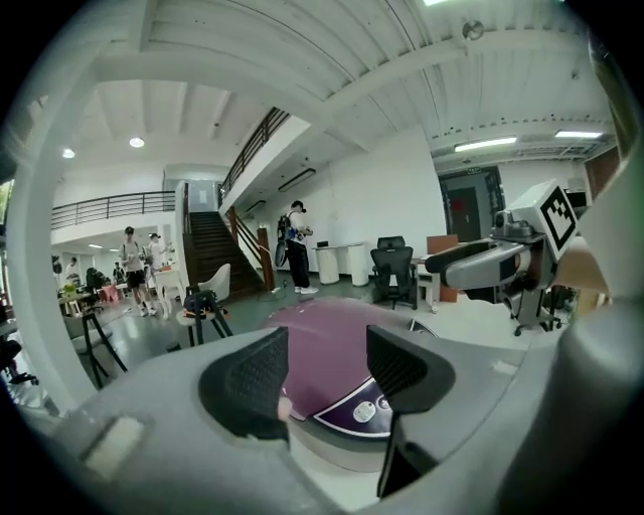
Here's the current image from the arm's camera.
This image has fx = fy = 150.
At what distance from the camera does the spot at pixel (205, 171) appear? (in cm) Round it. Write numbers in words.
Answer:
five hundred two centimetres
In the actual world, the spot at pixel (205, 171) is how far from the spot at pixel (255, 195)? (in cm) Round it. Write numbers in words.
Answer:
three hundred fifty-five centimetres
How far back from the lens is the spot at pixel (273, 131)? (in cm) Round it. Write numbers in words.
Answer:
two hundred thirty-four centimetres
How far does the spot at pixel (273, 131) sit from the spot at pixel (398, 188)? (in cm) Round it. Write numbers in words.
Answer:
two hundred fifty-two centimetres
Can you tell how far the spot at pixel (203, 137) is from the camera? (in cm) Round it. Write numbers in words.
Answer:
four hundred twenty-five centimetres
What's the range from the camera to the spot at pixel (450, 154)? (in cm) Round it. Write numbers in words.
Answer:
two hundred forty-nine centimetres
